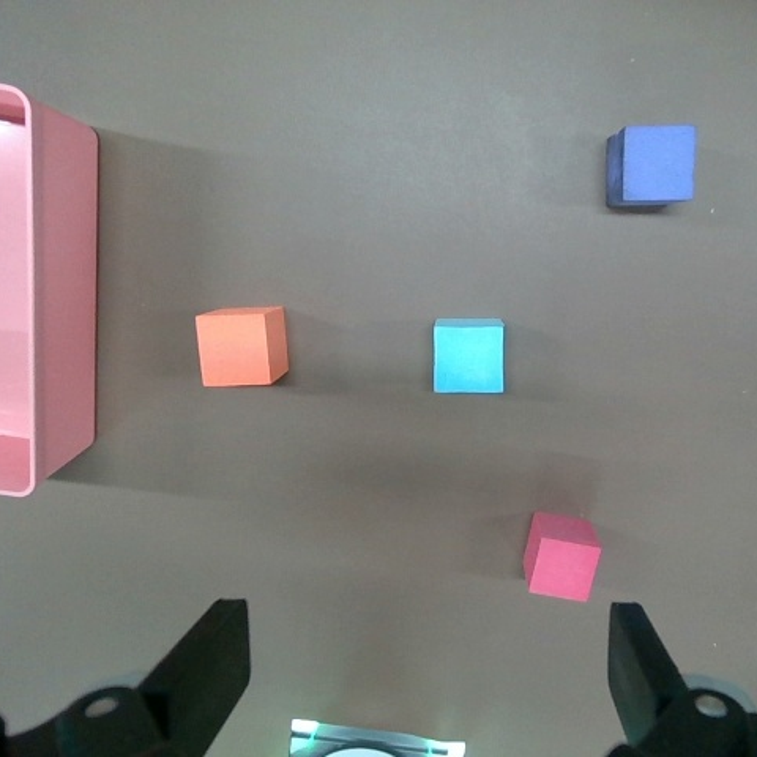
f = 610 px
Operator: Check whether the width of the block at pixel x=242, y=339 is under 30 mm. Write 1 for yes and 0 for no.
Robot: 0
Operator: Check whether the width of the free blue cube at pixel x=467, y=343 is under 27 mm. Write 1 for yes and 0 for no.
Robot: 0
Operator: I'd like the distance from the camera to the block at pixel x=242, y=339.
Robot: ~524 mm.
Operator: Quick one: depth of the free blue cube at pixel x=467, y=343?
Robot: ~531 mm.
